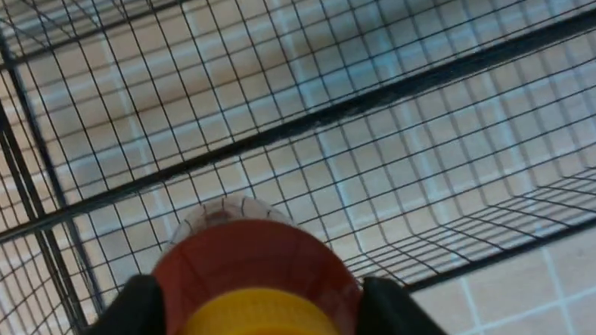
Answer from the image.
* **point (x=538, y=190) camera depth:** 392mm
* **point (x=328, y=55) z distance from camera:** 378mm
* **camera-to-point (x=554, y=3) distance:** 389mm
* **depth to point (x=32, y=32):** 362mm
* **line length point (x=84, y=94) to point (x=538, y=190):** 256mm
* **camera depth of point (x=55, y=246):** 363mm
